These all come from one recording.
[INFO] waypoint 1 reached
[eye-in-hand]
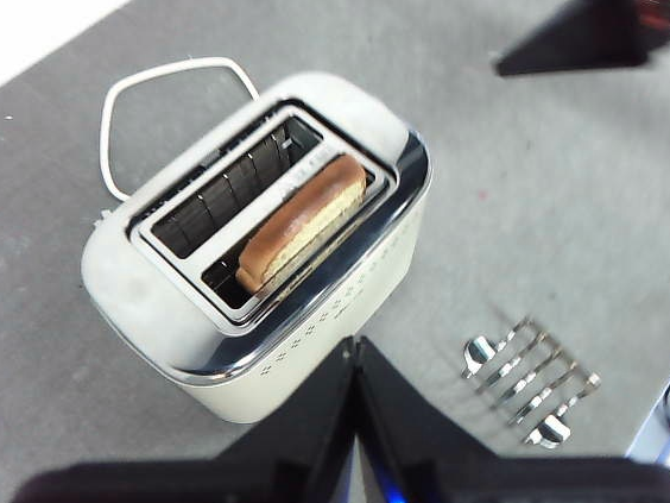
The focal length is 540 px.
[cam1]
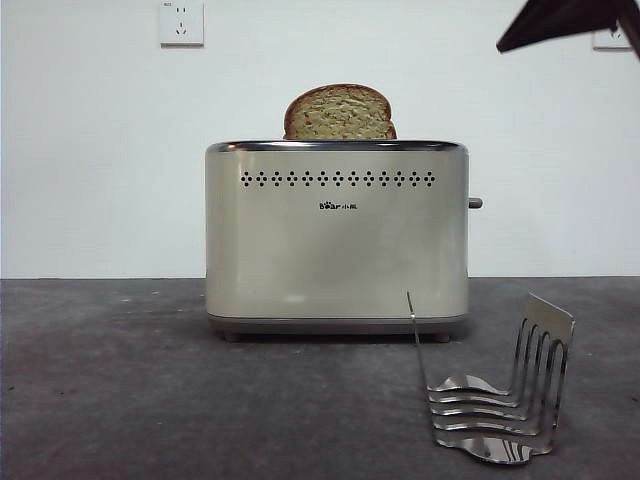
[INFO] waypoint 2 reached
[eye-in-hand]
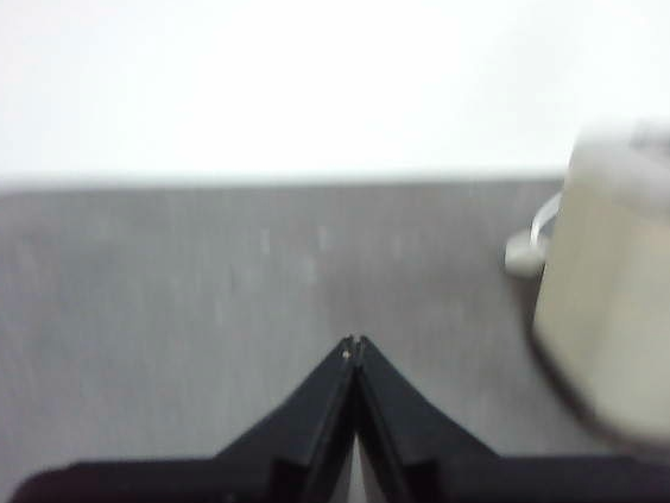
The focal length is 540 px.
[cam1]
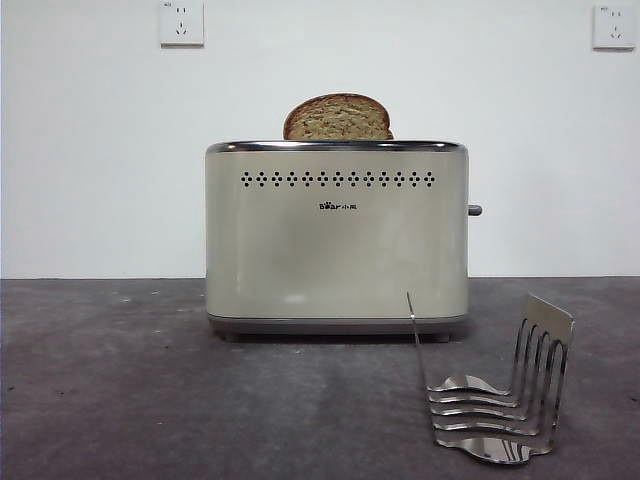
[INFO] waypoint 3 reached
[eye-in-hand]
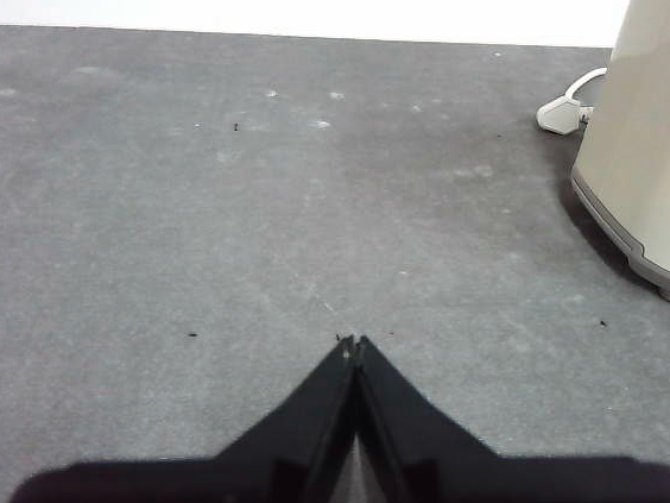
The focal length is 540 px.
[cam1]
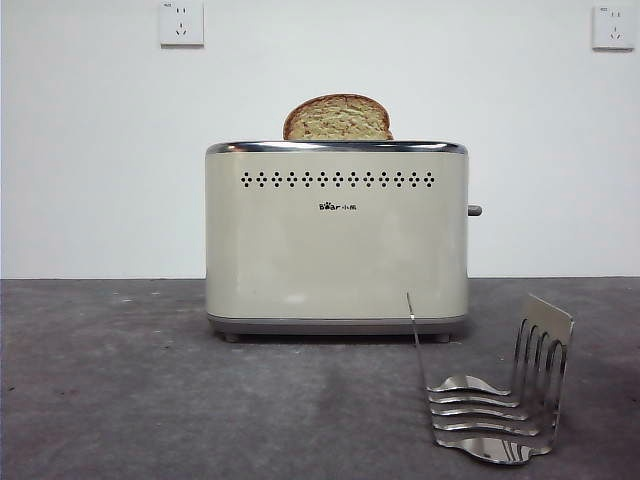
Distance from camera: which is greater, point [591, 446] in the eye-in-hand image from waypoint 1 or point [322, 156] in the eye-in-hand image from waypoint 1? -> point [591, 446] in the eye-in-hand image from waypoint 1
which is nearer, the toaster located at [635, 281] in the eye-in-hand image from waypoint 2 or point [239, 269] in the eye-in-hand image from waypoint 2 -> toaster located at [635, 281] in the eye-in-hand image from waypoint 2
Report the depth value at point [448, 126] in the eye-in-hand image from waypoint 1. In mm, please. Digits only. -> 631
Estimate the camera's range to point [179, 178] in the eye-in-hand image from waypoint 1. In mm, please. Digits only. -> 391
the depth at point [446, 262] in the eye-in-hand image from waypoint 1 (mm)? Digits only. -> 558
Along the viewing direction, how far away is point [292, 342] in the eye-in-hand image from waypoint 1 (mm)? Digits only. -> 368
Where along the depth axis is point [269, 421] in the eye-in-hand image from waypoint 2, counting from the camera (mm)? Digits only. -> 91
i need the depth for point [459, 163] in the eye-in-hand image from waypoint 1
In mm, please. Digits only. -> 609
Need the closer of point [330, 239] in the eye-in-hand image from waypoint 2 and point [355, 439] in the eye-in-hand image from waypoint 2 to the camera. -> point [355, 439] in the eye-in-hand image from waypoint 2
